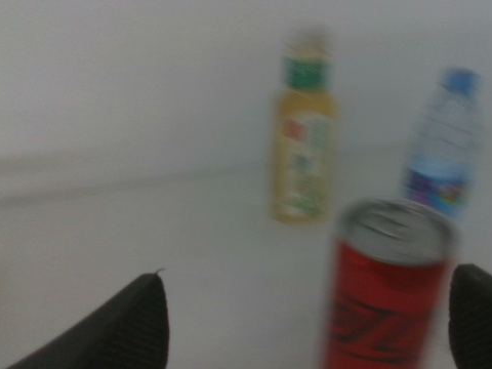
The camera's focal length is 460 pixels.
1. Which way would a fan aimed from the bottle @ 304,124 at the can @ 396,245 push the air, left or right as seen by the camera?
Right
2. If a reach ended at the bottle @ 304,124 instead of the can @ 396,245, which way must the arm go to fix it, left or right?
Right
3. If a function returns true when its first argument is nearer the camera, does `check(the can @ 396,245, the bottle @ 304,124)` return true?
Yes
